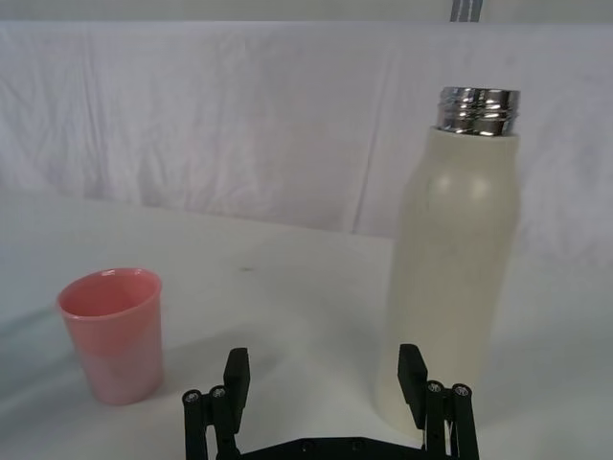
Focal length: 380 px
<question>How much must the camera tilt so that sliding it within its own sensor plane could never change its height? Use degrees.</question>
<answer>68</answer>
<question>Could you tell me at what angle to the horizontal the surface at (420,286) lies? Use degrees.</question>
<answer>90</answer>
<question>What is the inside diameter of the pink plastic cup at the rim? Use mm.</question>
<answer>60</answer>
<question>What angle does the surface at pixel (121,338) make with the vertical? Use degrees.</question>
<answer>8</answer>
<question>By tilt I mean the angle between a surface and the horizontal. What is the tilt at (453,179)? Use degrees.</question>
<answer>68</answer>
